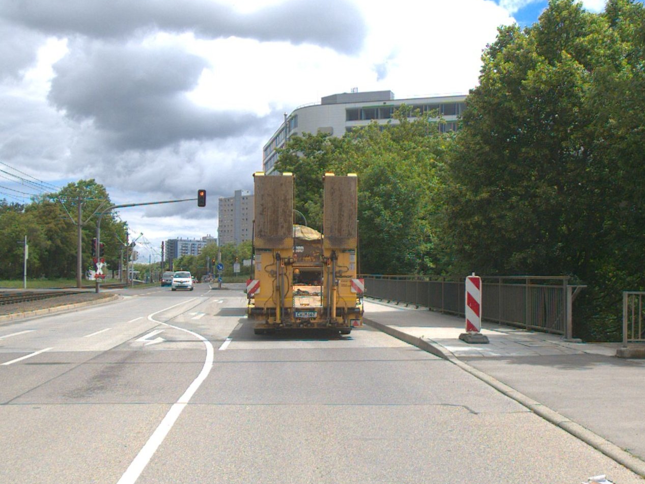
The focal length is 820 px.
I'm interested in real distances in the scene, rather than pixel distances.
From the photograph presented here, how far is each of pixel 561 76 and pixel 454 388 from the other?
12859 mm

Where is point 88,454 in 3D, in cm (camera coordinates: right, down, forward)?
(-192, 166, 674)

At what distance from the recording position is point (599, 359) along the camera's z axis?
44.3ft

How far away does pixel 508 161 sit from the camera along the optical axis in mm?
22982

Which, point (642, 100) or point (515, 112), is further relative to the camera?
point (515, 112)

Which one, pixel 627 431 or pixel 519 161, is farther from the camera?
pixel 519 161

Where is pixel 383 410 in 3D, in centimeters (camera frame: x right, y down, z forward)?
(66, 175, 890)

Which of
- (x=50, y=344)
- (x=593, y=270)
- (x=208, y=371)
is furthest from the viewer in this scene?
(x=593, y=270)

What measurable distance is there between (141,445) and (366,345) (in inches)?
389

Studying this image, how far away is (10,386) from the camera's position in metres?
10.7

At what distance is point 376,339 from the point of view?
18418 millimetres

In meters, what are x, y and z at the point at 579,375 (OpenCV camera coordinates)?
(3.61, 1.79, 11.54)

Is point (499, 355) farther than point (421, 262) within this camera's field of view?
No

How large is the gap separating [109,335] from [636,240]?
13241 millimetres

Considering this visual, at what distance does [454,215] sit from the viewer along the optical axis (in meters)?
22.8

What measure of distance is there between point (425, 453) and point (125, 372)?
6589mm

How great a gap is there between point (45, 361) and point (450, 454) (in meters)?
8.81

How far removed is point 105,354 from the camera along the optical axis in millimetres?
14903

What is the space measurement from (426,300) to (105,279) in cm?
2809

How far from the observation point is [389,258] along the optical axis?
54.2 metres

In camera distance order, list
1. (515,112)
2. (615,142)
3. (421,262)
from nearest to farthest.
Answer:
(615,142) < (515,112) < (421,262)

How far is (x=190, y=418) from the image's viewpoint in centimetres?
849

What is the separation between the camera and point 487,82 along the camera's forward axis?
2244 cm
